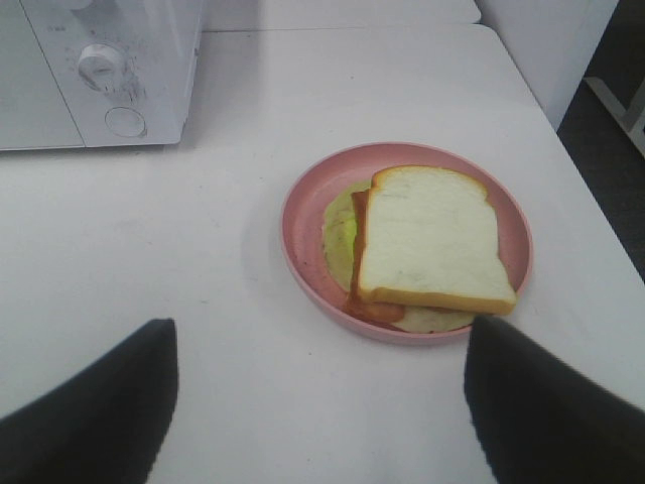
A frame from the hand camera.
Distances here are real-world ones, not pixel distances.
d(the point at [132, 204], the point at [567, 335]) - 39.3 centimeters
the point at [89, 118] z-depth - 47.8 centimeters
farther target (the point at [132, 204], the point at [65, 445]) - The point at [132, 204]
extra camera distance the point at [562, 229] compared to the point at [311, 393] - 10.5 centimeters
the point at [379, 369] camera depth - 37.0 centimeters
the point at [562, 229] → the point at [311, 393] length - 27.6 centimeters
